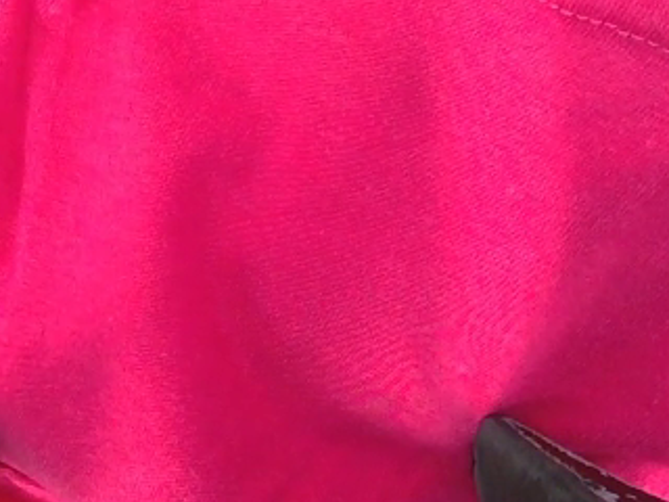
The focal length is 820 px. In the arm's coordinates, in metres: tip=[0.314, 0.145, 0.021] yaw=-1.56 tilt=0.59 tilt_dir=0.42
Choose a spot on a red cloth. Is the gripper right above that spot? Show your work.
Red cloth: pixel (231, 155)
Spot straight below the gripper: (230, 436)
Gap right in the picture ≈ 0.000 m
Gap up in the picture ≈ 0.050 m
Picture right, in the arm's axes = (cos(yaw), sin(yaw)) = (cos(-1.56), sin(-1.56)) = (0.011, -1.000)
Picture up, in the arm's axes = (-sin(yaw), cos(yaw)) = (1.000, 0.011)
Move = gap right * picture right + gap up * picture up = 0.000 * (0.011, -1.000) + 0.050 * (1.000, 0.011) = (0.050, 0.001) m
New position = tip + move = (0.314, 0.145) + (0.050, 0.001) = (0.364, 0.146) m
Length of the move = sqrt(0.050^2 + 0.001^2) = 0.050 m
Lined up (within 0.02 m)? 0.050 >= 0.02, so no
